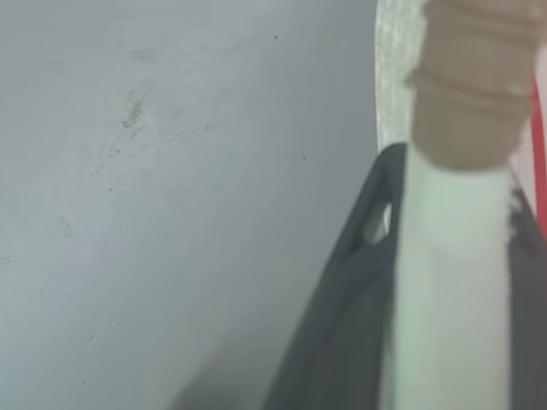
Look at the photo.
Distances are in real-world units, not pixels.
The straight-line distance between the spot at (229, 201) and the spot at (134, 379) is 14.4 centimetres.
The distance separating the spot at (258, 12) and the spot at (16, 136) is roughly 17.6 centimetres.
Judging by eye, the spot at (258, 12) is 44.8 centimetres from the camera.
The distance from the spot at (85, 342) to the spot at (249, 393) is 11.9 centimetres.
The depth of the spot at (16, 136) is 47.3 centimetres.
